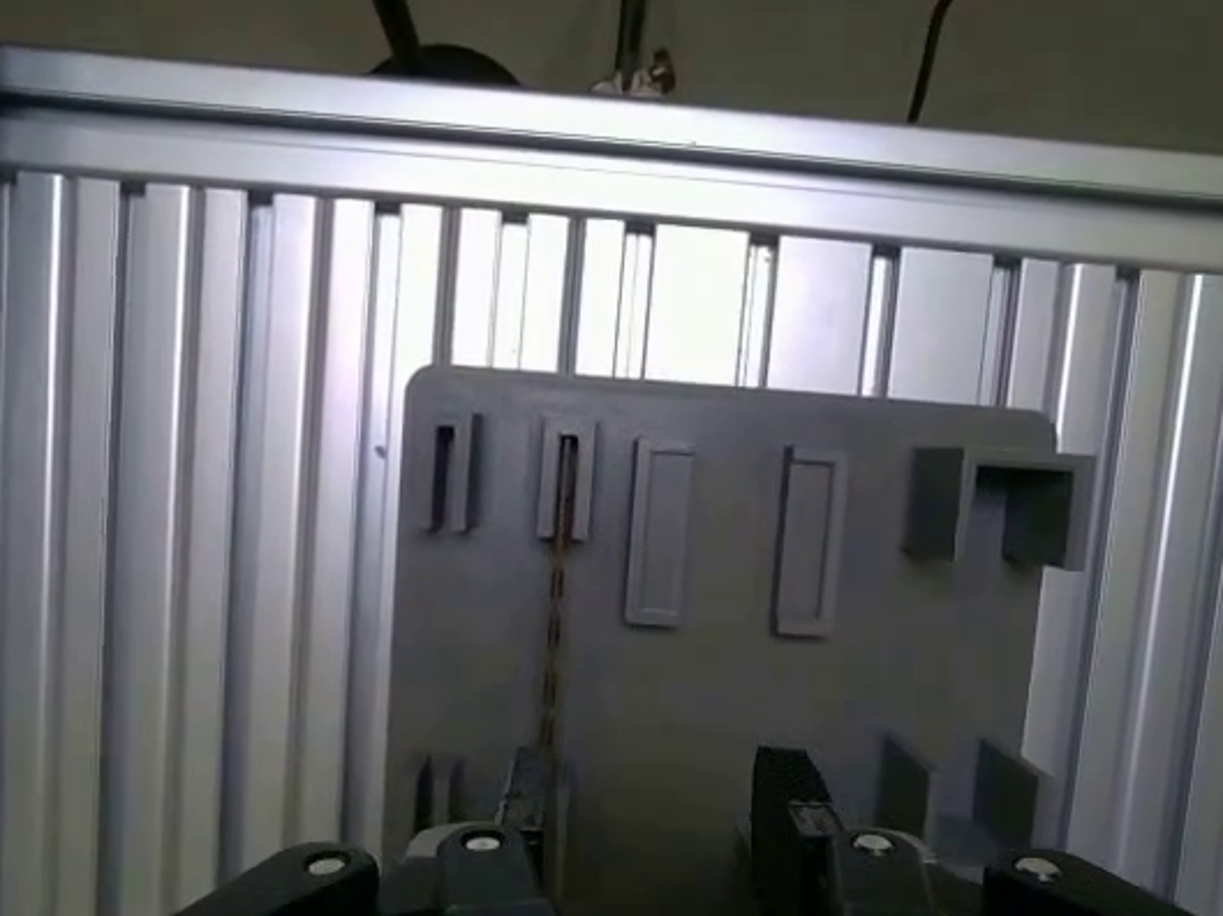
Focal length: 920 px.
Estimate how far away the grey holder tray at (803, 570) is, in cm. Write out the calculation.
True size ≈ 20.5 cm
Edge pixels: (393, 675), (1023, 722)
Size in the image = √((1023 - 393)² + (722 - 675)²) = 632 px
Depth = focal length × true size / size in the image = 920 × 20.5 / 632 = 29.8 cm
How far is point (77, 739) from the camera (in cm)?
29.7
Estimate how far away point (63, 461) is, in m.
0.290
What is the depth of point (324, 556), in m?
0.294
